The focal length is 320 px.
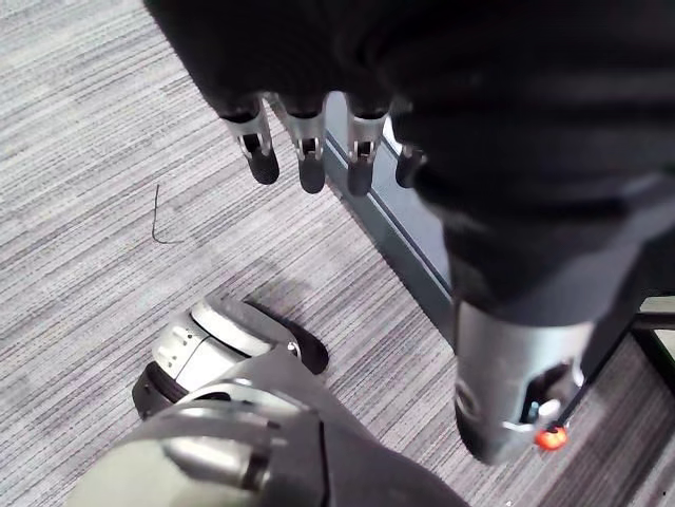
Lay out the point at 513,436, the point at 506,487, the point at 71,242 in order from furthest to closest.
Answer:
the point at 506,487 → the point at 71,242 → the point at 513,436

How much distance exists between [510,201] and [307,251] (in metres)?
0.537

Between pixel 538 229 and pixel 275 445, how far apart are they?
119mm

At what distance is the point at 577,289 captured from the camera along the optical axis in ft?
0.243

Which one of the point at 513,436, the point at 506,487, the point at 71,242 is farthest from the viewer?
the point at 506,487

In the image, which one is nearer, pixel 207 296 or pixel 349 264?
pixel 207 296

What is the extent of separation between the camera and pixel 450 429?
583 millimetres

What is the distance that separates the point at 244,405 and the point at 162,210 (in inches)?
20.08

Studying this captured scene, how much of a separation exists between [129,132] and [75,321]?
1.076 ft

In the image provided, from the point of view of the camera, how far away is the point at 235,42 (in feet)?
0.240

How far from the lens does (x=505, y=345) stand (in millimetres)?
91

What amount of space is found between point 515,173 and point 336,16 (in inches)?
1.78

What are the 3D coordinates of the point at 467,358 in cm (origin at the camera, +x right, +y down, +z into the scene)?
(3.9, 3.1, 10.2)

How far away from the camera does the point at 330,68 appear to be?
0.246 ft

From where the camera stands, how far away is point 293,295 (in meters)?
0.572

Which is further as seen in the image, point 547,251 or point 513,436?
point 513,436

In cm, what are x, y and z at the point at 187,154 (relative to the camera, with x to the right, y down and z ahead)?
(-28.7, -19.4, 57.5)

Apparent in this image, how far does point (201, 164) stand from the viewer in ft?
1.895

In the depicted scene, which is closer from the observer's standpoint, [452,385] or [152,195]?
[152,195]

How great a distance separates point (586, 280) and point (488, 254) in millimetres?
22

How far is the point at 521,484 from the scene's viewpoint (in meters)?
0.589

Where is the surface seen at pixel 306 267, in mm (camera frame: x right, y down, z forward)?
(-74, 9, 585)

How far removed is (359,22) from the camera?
0.060 metres
